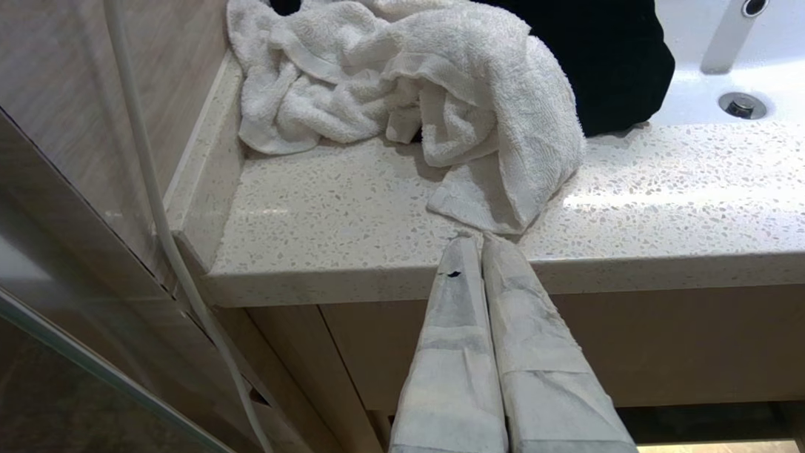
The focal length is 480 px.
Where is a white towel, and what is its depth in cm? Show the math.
Pixel: (365, 69)
Edge pixels: (228, 27), (582, 150)
Apparent span = √((582 - 228)² + (150 - 27)²) = 375 px
Actual span ≈ 29.0 cm
Depth = focal length · actual span / apparent span = 480 · 29.0 / 375 = 37.1 cm
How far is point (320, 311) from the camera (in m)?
0.41
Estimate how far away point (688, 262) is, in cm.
31.4
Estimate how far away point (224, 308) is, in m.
0.35
